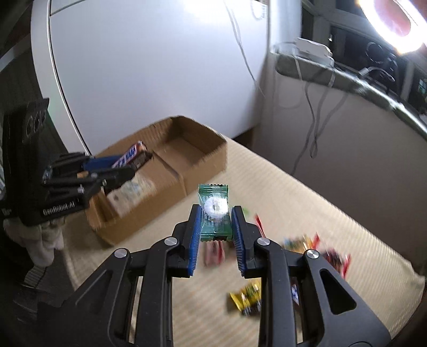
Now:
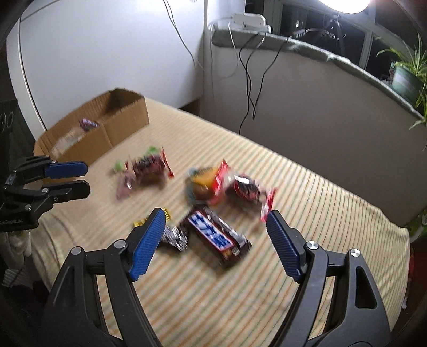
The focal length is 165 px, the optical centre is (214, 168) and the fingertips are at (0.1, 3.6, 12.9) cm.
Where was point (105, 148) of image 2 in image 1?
[178, 197]
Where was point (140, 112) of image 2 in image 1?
[221, 157]
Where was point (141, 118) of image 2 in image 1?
[220, 164]
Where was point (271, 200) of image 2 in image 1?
[347, 268]
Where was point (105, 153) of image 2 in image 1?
[178, 202]
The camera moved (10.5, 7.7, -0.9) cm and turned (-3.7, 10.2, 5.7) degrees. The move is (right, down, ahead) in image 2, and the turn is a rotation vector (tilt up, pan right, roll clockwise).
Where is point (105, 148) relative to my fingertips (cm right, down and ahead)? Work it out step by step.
Match in image 1: (178, 197)
Lens distortion: too large to triangulate
Estimated depth ≈ 25.5 cm
Right of the camera ≈ -20.3 cm
Down from the camera ≈ -3.8 cm
From the fingertips = (right, down, depth) - fingertips = (-20.3, -3.8, 25.5) - (0.1, 3.6, 12.9) = (-20.4, -7.4, 12.6) cm
If I closed now, would that point be between the fingertips? no
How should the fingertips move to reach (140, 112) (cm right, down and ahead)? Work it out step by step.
Match in image 1: (221, 157)
Lens distortion: too large to triangulate
Estimated depth ≈ 28.9 cm
Right of the camera ≈ -14.6 cm
Down from the camera ≈ -11.2 cm
From the fingertips = (right, down, depth) - fingertips = (-14.6, -11.2, 28.9) - (0.1, 3.6, 12.9) = (-14.7, -14.8, 16.0) cm
If I closed now, would that point be between the fingertips? no
